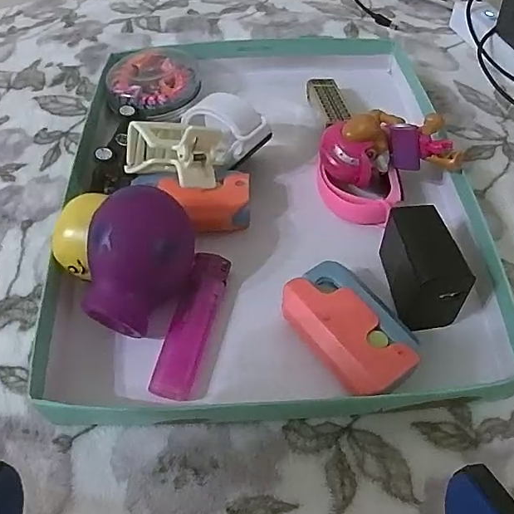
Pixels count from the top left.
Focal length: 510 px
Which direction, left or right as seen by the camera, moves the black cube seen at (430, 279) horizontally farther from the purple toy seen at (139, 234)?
Right
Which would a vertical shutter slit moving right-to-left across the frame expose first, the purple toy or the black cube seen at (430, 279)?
The black cube
